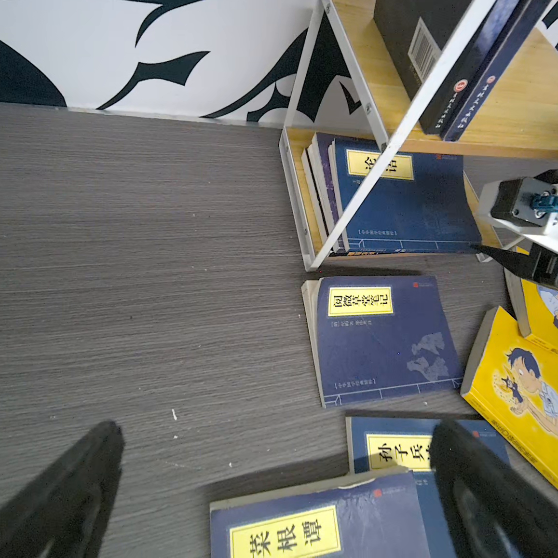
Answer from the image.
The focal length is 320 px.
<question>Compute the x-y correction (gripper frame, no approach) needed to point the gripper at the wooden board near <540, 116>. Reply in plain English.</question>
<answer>250mm right and 61mm up in the gripper's frame.</answer>
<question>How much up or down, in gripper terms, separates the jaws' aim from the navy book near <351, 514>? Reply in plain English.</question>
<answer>I'd say 224mm down.</answer>
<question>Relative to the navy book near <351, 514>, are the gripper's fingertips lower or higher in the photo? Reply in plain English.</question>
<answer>The gripper's fingertips are higher in the photo.</answer>
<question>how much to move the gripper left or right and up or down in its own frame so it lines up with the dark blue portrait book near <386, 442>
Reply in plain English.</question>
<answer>It's 116mm right and 216mm down in the gripper's frame.</answer>
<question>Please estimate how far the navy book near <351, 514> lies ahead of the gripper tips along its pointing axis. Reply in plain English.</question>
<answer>It's 94mm.</answer>
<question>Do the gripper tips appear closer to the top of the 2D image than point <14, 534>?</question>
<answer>Yes.</answer>
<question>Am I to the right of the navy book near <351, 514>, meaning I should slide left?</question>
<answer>no</answer>
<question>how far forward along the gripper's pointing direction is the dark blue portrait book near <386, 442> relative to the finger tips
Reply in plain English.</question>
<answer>About 151mm along the axis.</answer>
